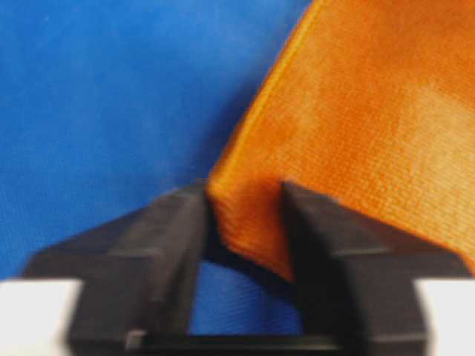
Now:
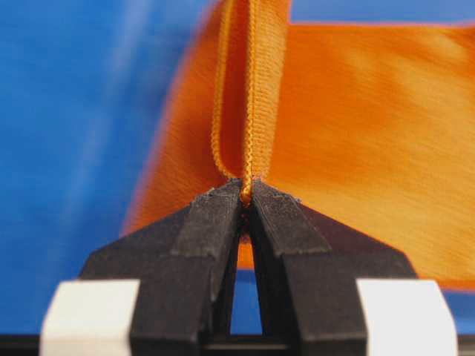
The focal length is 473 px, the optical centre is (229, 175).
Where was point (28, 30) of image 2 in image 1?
out of view
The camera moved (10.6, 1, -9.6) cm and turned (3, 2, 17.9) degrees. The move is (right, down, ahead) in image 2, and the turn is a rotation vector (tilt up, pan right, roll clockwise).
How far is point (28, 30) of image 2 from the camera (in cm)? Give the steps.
Match in image 1: out of view, so can't triangulate
Depth ≈ 31.5 cm
